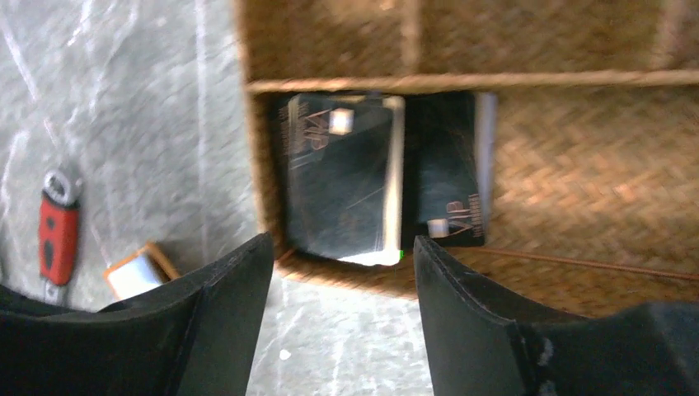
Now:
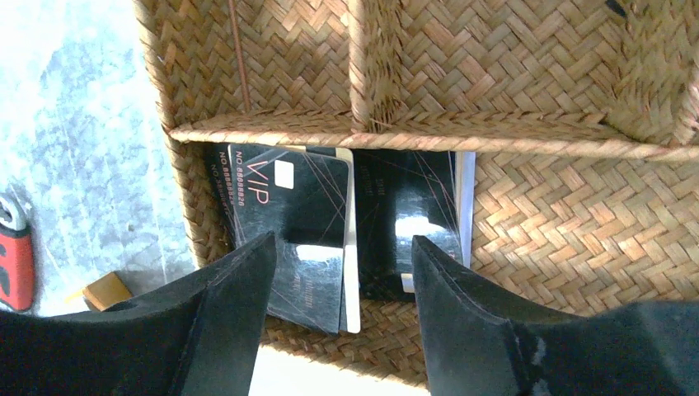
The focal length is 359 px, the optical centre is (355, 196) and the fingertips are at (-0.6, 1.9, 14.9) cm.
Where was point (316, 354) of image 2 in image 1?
[358, 282]
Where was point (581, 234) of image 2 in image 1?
[582, 183]
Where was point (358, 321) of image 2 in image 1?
[396, 253]
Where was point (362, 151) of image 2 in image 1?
[405, 96]
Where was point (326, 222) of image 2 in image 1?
[372, 165]
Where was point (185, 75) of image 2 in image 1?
[259, 43]
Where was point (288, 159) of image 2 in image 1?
[345, 107]
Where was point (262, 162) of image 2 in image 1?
[318, 112]
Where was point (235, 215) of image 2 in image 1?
[290, 164]
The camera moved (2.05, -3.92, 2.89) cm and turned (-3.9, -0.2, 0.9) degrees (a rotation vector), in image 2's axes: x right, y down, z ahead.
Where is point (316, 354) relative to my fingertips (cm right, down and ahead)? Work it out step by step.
Match in image 1: (358, 282)
Lens distortion: small
Without the rotation = (358, 282) rotated by (3.9, 0.2, -0.9) degrees = (360, 256)
Disparity in y = 256 - 354 = -98 px
Pixels from centre = 256 - 196 = 60 px
Depth = (focal length × move down - pixels from centre × move ahead) / disparity = (359 × (-3.92) - 60 × 2.89) / (-98) = (-1407.28 - 173.4) / (-98) = -1580.68 / (-98) = 16.1 cm
Right of the camera = (x - centre x) × depth / focal length = (316 - 355) × 16.1 / 359 = -1.7 cm
Down from the camera = (y - centre y) × depth / focal length = (354 - 196) × 16.1 / 359 = 7.1 cm
From the fingertips = (right, down, depth) - fingertips = (-1.7, 7.1, 16.1) - (-0.6, 1.9, 14.9) = (-1.1, 5.2, 1.2) cm
Between the fingers? no
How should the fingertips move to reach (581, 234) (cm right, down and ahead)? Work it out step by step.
Match in image 1: (582, 183)
Lens distortion: small
Without the rotation = (582, 183) rotated by (3.9, 0.2, -0.9) degrees = (585, 155)
Disparity in y = 155 - 234 = -79 px
Pixels from centre = 155 - 196 = -41 px
Depth = (focal length × move down - pixels from centre × move ahead) / disparity = (359 × (-3.92) - (-41) × 2.89) / (-79) = (-1407.28 - (-118.49)) / (-79) = -1288.79 / (-79) = 16.3 cm
Right of the camera ≈ 10.4 cm
Down from the camera ≈ 1.8 cm
From the fingertips = (right, down, depth) - fingertips = (10.4, 1.8, 16.3) - (-0.6, 1.9, 14.9) = (11.0, -0.1, 1.4) cm
Between the fingers? no
